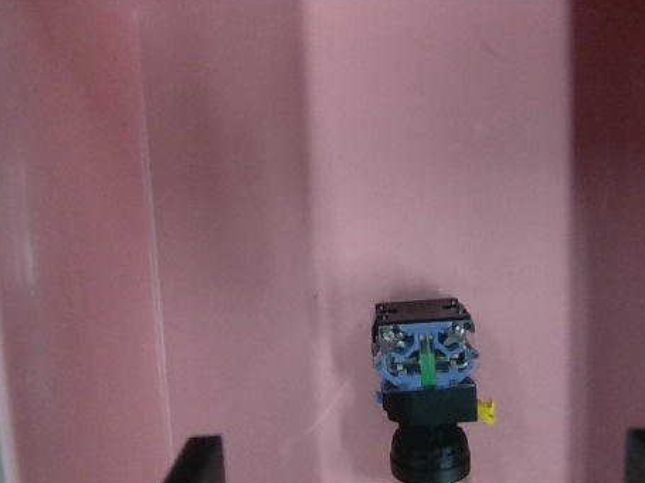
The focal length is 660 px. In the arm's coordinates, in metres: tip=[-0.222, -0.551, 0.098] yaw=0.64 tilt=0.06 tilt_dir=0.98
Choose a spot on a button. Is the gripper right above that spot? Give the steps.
Button: pixel (428, 419)
Where the gripper would land: (397, 363)
Offset right in the image ~ 0.010 m
Offset up in the image ~ -0.020 m
Image right, in the arm's axes = (cos(yaw), sin(yaw)) = (cos(0.64), sin(0.64)) = (0.802, 0.597)
Image up, in the arm's axes = (-sin(yaw), cos(yaw)) = (-0.597, 0.802)
Move = offset right * image right + offset up * image up = 0.010 * (0.802, 0.597) + (-0.020) * (-0.597, 0.802) = (0.020, -0.010) m
Target = tip + move = (-0.222, -0.551) + (0.020, -0.010) = (-0.202, -0.561) m
Length of the move = sqrt(0.020**2 + (-0.010)**2) = 0.022 m
Lined up (within 0.02 m)? 0.022 >= 0.02, so no
